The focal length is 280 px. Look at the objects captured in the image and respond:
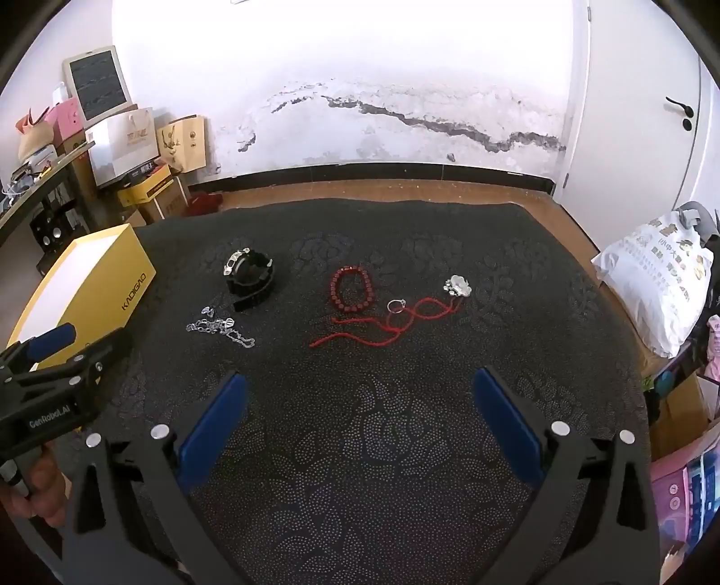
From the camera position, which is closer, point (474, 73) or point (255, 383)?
point (255, 383)

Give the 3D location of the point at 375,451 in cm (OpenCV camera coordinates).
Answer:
(1.1, 13.3, 20.9)

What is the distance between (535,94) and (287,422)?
1.897m

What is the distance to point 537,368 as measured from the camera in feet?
0.819

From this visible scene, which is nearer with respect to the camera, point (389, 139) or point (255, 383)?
point (255, 383)

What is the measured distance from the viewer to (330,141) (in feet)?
4.633

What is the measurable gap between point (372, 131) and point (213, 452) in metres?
1.622

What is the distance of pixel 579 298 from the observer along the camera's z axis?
0.312m

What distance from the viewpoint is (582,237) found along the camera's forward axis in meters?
1.173

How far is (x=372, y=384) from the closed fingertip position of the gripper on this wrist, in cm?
13.4

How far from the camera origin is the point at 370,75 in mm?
1120

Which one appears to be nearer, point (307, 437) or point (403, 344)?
point (307, 437)

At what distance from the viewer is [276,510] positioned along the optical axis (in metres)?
0.170

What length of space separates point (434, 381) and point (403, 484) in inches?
4.09

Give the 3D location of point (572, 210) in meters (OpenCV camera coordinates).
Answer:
(1.310, -0.526, 1.288)

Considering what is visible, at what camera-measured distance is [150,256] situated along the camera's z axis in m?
0.425

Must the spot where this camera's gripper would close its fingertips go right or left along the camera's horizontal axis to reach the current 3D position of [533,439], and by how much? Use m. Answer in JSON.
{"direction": "right", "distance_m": 0.050}

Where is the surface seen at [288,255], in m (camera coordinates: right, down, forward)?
(-0.107, -0.058, 0.391)

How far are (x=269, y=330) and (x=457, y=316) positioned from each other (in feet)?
0.710

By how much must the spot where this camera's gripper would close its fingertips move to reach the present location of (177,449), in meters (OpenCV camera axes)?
(-0.055, 0.008, -0.072)

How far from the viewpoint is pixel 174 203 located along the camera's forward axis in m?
1.277

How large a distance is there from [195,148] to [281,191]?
63.6 centimetres

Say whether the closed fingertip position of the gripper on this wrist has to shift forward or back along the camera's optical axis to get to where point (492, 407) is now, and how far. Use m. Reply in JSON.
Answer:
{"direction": "back", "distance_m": 0.040}

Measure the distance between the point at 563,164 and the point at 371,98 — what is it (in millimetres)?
1262

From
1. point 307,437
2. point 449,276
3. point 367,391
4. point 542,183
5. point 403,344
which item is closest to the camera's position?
point 307,437

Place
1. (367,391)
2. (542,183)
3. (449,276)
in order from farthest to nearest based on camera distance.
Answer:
(542,183) → (449,276) → (367,391)

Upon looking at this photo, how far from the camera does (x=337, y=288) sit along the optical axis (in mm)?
341
